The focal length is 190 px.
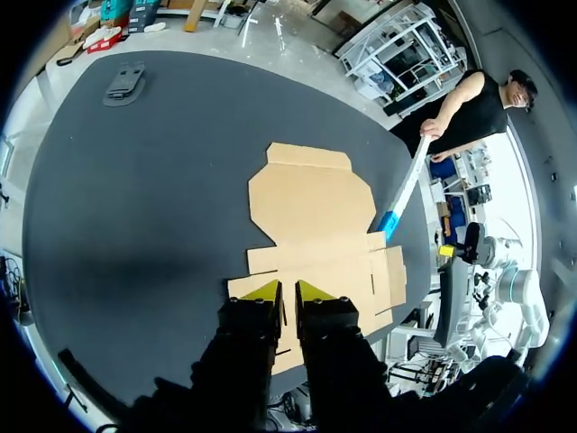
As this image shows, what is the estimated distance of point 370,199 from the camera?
17.49 inches

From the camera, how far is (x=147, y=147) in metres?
0.210

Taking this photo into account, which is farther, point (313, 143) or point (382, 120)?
point (382, 120)

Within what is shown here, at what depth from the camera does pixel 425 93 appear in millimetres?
2378

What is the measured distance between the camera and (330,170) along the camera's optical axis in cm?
38.8

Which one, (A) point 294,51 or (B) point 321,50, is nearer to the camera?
(A) point 294,51

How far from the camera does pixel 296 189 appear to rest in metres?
0.328

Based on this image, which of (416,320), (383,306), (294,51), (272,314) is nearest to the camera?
(272,314)

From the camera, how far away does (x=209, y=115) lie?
10.78 inches

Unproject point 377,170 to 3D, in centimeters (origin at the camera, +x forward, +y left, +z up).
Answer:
(49.9, -25.1, 12.1)

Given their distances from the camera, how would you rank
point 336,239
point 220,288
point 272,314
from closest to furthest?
point 272,314
point 220,288
point 336,239

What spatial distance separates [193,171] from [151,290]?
0.573 feet

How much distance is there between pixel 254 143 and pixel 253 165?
4.3 centimetres

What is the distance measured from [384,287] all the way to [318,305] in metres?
0.407

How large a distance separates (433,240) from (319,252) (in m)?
2.267

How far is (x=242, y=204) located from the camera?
10.77 inches

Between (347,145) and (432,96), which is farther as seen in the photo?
(432,96)

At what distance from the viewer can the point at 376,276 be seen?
38.9 centimetres

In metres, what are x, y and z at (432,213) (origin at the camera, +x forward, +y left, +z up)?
(2.850, -2.663, -0.026)

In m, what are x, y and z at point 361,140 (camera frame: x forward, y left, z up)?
(0.498, -0.208, 0.208)

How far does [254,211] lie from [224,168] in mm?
80

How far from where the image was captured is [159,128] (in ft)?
0.732

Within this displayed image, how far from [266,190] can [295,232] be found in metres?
0.081
